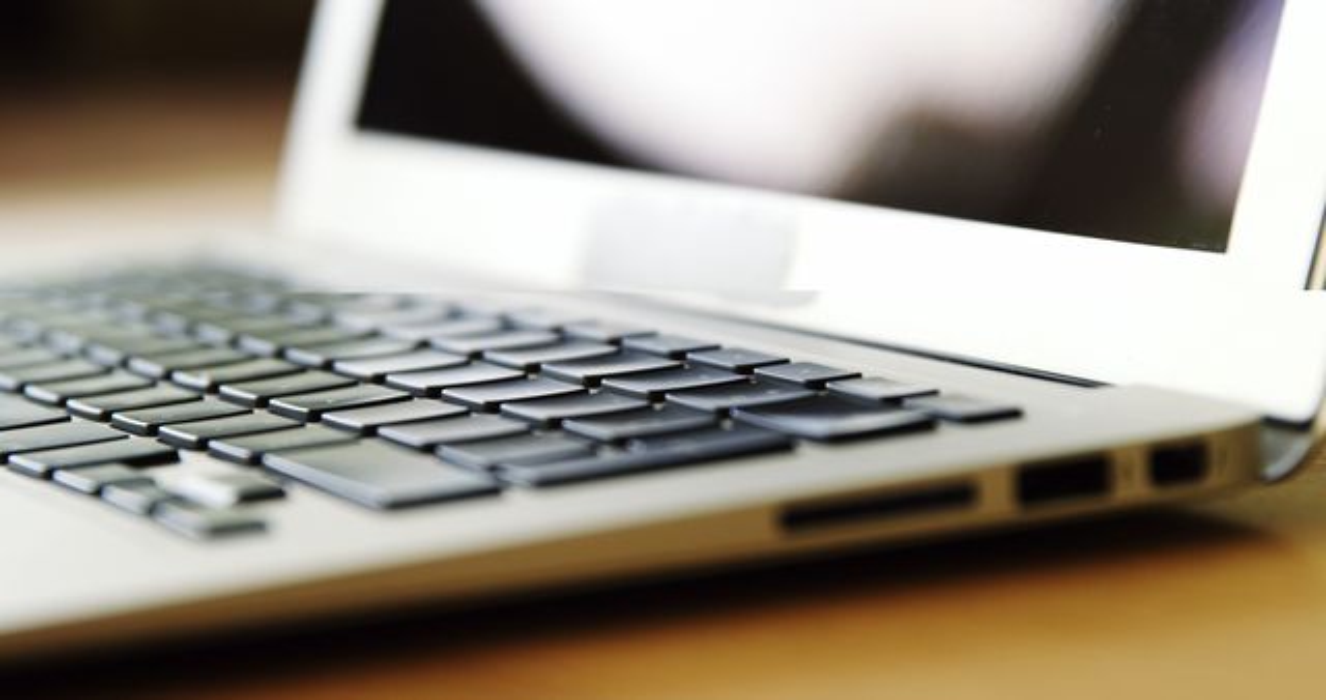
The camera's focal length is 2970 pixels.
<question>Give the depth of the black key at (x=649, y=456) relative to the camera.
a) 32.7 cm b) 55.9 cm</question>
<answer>a</answer>
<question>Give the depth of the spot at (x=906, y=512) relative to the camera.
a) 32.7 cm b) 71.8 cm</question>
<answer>a</answer>
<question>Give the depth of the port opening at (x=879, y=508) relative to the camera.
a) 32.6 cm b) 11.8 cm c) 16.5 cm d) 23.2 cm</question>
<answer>a</answer>
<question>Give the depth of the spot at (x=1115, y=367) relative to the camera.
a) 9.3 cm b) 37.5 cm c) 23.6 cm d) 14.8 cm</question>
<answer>b</answer>
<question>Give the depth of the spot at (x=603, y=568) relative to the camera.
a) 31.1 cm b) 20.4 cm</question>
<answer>a</answer>
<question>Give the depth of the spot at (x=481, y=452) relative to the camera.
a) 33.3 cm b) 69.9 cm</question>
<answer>a</answer>
